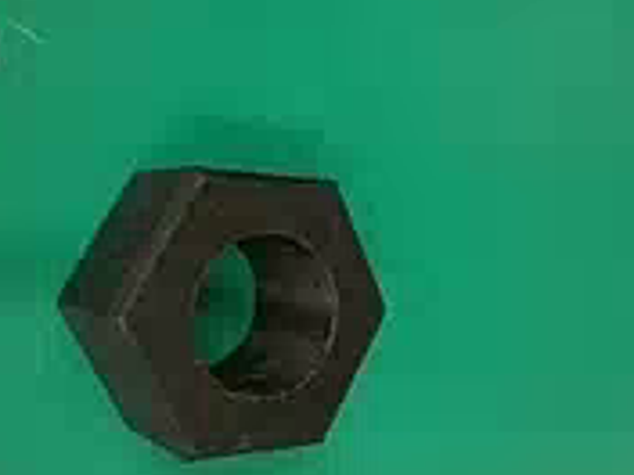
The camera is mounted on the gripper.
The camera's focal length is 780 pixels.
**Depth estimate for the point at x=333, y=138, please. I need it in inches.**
I'd say 12.2 inches.

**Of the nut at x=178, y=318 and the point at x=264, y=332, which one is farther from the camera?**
That's the point at x=264, y=332.

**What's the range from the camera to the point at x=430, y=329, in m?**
Somewhere near 0.343 metres.

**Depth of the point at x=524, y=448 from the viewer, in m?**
Looks like 0.384 metres.

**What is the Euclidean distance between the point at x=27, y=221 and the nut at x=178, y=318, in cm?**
It comes to 6.4 centimetres.

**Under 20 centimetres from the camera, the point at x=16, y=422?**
Nope

